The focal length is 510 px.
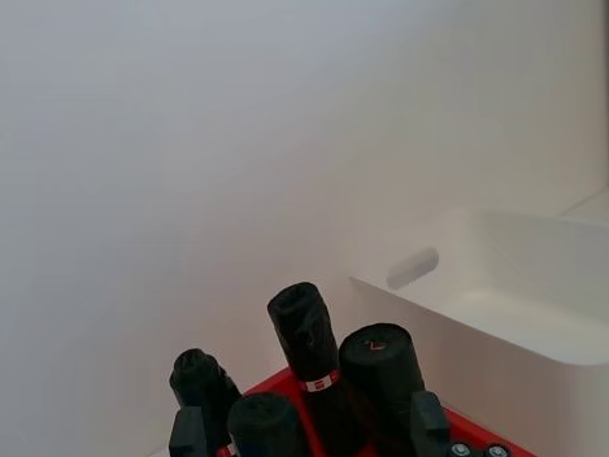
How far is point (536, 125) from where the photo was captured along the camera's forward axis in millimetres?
745

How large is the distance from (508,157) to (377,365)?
0.52 metres

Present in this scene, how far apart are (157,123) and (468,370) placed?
35.1cm

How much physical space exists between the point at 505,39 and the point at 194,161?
1.497 feet

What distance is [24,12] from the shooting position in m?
0.41

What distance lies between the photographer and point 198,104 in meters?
0.50

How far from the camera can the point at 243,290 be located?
0.55m

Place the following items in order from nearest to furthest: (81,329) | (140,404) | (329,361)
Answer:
(329,361) < (81,329) < (140,404)

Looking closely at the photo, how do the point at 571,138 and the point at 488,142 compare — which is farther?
the point at 571,138

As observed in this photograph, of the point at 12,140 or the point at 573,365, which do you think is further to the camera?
the point at 12,140

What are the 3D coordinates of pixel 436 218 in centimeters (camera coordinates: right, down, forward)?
(17.2, -1.2, 67.6)

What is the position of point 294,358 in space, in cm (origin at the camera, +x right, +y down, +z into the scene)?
(-0.8, 10.4, 40.4)

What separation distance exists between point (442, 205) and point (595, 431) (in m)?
0.38

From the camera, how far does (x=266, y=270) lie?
1.839 ft

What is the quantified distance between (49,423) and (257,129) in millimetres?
351

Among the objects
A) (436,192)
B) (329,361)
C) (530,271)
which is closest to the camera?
(329,361)

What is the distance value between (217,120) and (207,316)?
20.1 centimetres

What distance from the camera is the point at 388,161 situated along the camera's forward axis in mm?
622

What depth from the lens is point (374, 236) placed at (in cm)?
63.0

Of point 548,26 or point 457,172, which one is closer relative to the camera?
point 457,172

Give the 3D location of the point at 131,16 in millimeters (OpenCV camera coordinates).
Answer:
(-154, -189, 455)

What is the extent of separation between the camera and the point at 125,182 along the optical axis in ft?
1.55

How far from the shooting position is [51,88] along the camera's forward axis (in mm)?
431
